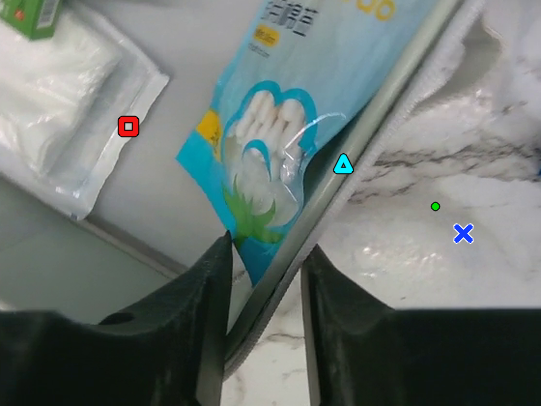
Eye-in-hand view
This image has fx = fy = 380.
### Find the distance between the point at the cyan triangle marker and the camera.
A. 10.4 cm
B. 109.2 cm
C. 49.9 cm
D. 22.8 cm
A. 10.4 cm

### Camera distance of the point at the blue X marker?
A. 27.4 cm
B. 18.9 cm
B. 18.9 cm

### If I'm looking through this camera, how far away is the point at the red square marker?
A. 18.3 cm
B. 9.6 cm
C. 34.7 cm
A. 18.3 cm

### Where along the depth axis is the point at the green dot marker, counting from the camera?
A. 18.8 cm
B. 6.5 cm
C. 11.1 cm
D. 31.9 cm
A. 18.8 cm

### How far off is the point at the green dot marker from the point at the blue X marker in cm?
2.1 cm.

